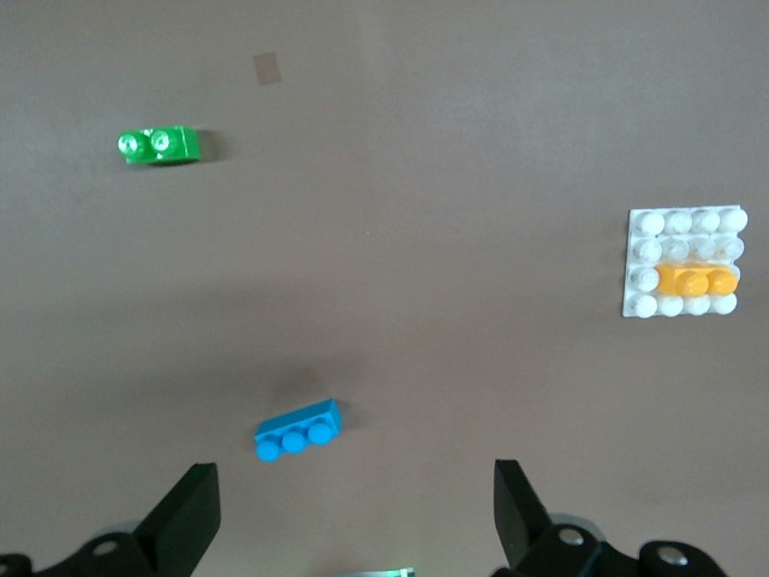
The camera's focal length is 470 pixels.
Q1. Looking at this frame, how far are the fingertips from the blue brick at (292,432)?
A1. 388 millimeters

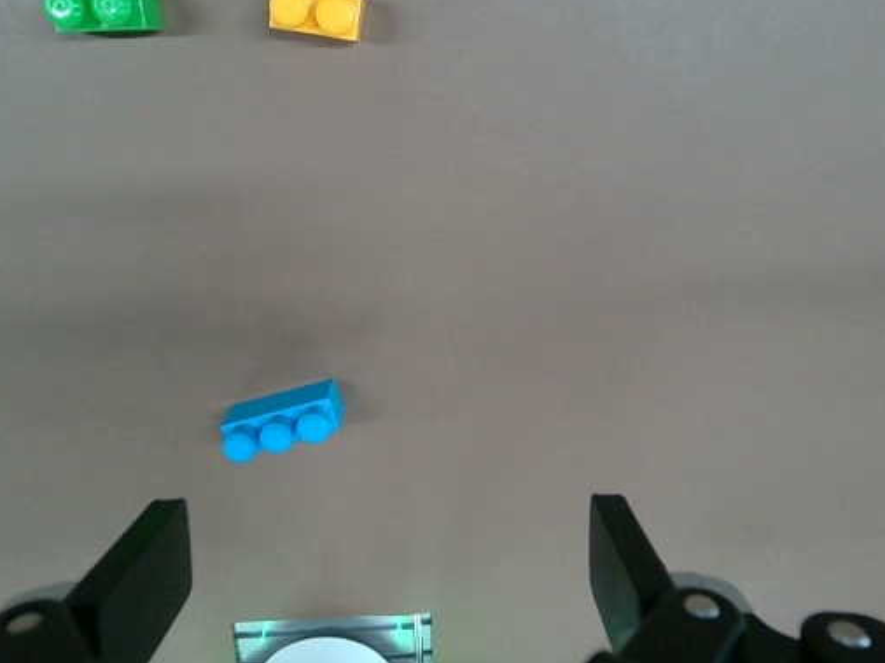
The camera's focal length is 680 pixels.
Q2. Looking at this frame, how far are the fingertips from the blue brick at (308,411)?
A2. 409 millimeters

